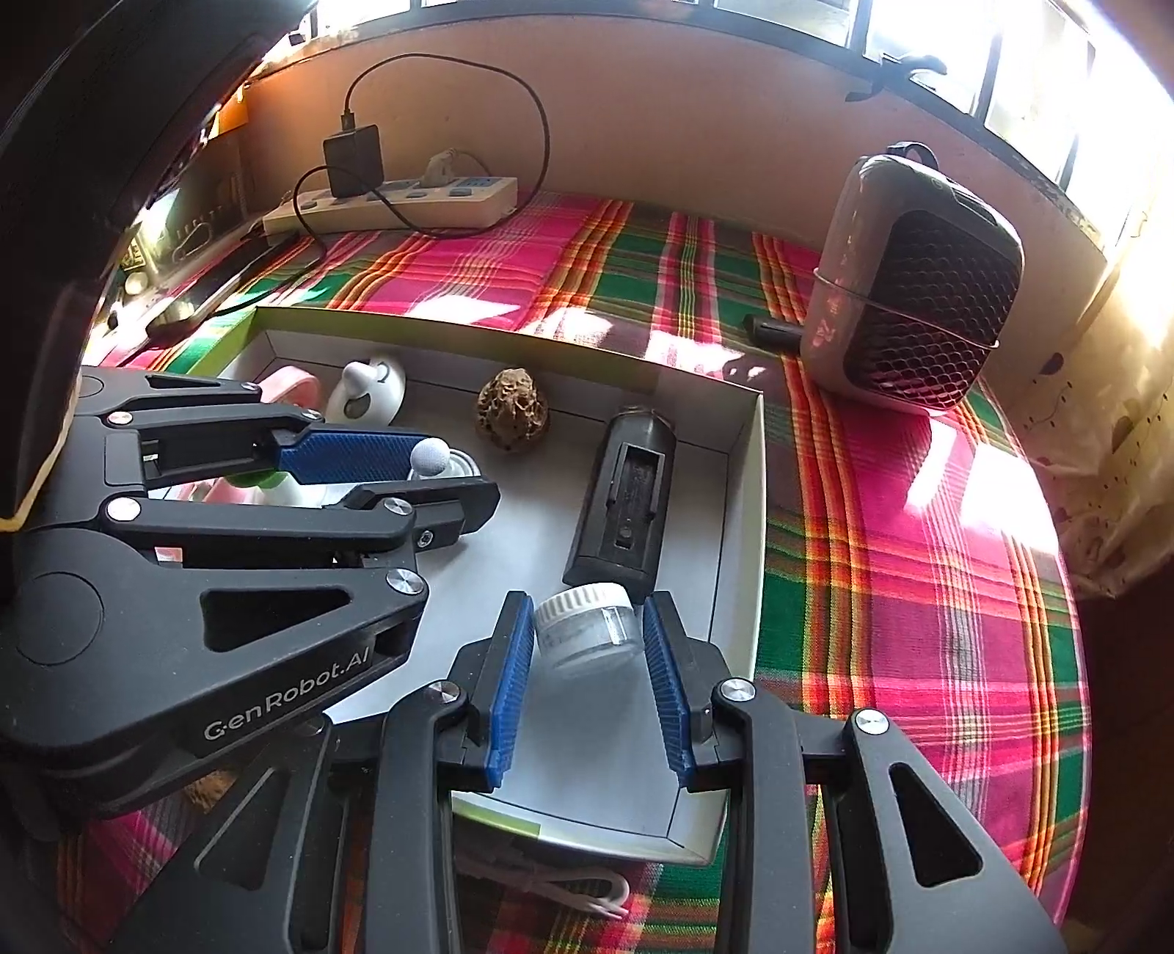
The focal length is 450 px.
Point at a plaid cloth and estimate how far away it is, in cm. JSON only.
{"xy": [915, 591], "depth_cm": 14.6}
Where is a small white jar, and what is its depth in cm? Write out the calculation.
Position in the image: (585, 630)
Endpoints: (537, 643), (635, 615)
Span in pixels = sqrt((635 - 537)^2 + (643 - 615)^2) = 102 px
True span ≈ 2.6 cm
Depth = focal length * true span / span in pixels = 450 * 2.6 / 102 = 11.5 cm
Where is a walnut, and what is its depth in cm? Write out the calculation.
Position in the image: (511, 405)
Endpoints: (479, 432), (539, 391)
Span in pixels = sqrt((539 - 479)^2 + (432 - 391)^2) = 73 px
True span ≈ 2.5 cm
Depth = focal length * true span / span in pixels = 450 * 2.5 / 73 = 15.4 cm
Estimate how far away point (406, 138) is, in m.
0.334
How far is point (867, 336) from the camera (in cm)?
16.9
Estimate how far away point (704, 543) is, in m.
0.151
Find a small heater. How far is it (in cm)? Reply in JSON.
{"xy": [919, 273], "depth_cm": 13.9}
